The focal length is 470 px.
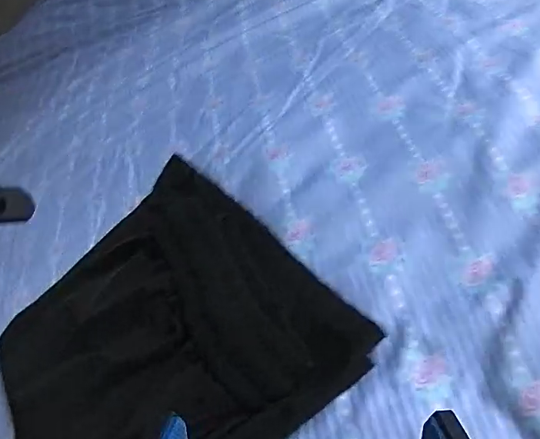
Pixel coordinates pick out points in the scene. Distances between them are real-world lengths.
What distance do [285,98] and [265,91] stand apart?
33mm

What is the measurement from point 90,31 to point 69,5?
237 mm

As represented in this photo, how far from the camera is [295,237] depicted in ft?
1.117

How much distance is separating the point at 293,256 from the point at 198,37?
43.4cm

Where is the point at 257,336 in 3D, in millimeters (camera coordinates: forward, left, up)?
(279, 8, -70)

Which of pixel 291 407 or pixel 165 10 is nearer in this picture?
pixel 291 407

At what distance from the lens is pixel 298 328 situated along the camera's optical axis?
0.907ft

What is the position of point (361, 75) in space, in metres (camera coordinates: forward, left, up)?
(0.423, -0.083, 0.135)

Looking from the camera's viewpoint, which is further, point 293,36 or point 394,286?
point 293,36

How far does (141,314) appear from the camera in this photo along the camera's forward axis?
347mm

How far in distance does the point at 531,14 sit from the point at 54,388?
55.6 centimetres

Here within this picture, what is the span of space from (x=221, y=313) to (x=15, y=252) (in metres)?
0.355

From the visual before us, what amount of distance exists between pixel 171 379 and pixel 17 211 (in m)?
0.157

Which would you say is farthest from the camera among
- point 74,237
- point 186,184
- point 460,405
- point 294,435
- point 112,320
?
point 74,237

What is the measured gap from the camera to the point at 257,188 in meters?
0.388

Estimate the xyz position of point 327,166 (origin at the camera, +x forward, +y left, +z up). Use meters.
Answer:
(0.370, -0.044, 0.042)

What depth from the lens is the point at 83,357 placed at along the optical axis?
1.161ft

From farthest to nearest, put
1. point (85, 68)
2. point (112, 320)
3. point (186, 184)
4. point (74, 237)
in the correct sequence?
1. point (85, 68)
2. point (74, 237)
3. point (186, 184)
4. point (112, 320)

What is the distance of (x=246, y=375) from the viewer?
27.2 cm

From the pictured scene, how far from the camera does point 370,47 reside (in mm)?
445

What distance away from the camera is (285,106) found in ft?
1.442

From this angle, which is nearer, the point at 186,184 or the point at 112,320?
the point at 112,320

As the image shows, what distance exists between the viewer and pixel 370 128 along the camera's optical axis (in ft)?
1.231
